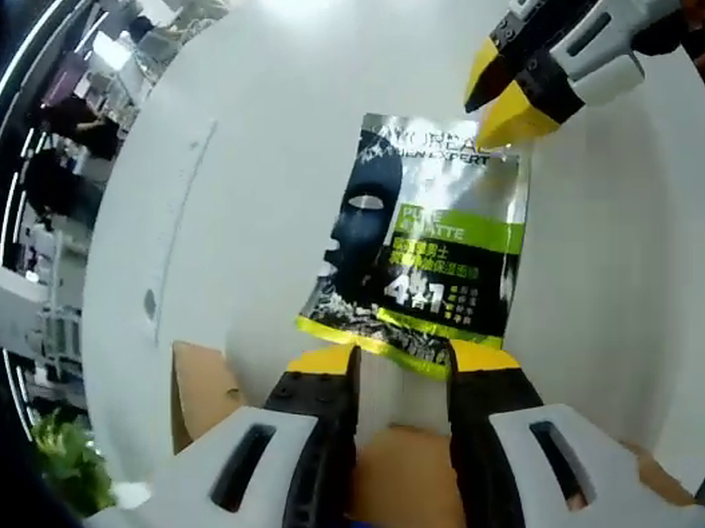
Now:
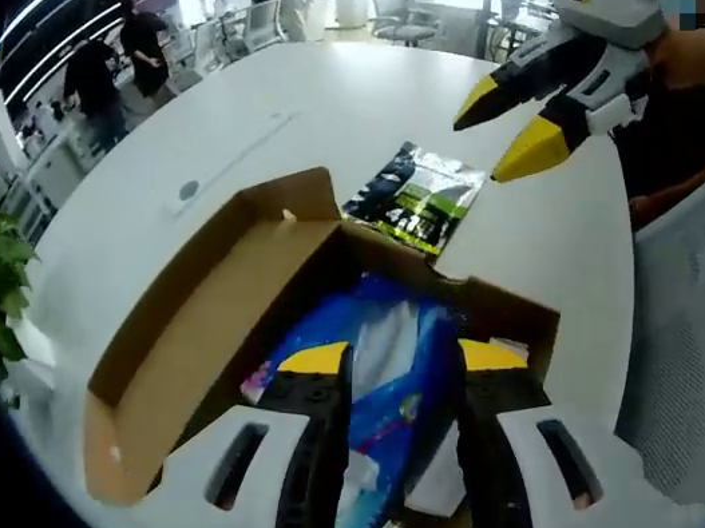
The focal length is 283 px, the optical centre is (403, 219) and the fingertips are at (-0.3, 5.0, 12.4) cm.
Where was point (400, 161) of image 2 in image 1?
[370, 157]
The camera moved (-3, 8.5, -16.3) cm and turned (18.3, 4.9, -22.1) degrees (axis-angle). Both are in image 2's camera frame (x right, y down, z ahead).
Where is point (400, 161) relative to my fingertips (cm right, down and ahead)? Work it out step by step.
In image 1: (370, 157)
Lens distortion: small
Without the rotation = (370, 157) rotated by (-18.3, -4.9, 22.1) degrees = (355, 234)
Disparity in y = 234 − 161 = 73 px
Pixels from centre = 234 − 219 = 15 px
Depth = (focal length × move down − pixels from centre × move ahead) ÷ disparity = (283 × 8.5 − 15 × (-16.3)) ÷ 73 = (2405.5 − (-244.5)) ÷ 73 = 2650 ÷ 73 = 36.3 cm
Right of the camera ≈ -0.4 cm
Down from the camera ≈ -7.6 cm
From the fingertips = (right, down, depth) − fingertips = (-0.4, -7.6, 36.3) − (-0.3, 5.0, 12.4) = (-0.1, -12.6, 23.9) cm
Between the fingers? no
